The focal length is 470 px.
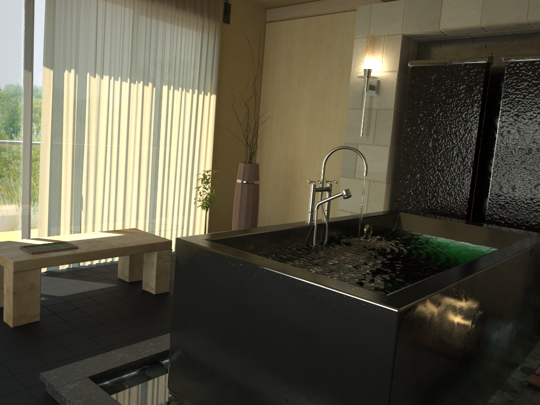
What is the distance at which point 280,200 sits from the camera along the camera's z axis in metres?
5.22

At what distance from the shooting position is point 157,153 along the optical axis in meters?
4.38

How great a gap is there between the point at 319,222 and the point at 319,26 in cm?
280

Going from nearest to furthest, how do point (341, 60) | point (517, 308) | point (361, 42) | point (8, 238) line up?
point (517, 308) → point (8, 238) → point (361, 42) → point (341, 60)

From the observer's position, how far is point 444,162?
3669 mm

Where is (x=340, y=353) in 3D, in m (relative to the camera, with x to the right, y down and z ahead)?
(0.23, 0.51, 1.50)

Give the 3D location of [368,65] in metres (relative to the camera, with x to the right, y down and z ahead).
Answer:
(0.83, -1.09, 3.91)

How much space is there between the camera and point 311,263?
2.26 meters

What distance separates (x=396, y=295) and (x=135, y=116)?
3290 mm

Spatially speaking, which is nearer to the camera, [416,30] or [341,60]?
[416,30]

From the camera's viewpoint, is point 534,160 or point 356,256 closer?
point 356,256

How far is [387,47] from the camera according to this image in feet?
12.9

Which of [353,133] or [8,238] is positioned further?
[353,133]

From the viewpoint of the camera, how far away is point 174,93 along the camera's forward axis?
14.6 feet

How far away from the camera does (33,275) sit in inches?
110

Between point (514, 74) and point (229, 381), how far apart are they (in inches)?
113

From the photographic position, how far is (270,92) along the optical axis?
5.26m

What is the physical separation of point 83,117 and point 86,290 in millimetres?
1401

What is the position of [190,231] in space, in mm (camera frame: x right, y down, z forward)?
(-816, 369, 4808)

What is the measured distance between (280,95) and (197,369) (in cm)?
370

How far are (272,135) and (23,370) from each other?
11.7ft

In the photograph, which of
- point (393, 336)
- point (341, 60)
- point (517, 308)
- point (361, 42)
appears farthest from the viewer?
point (341, 60)

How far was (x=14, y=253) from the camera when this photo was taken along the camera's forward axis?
284 cm
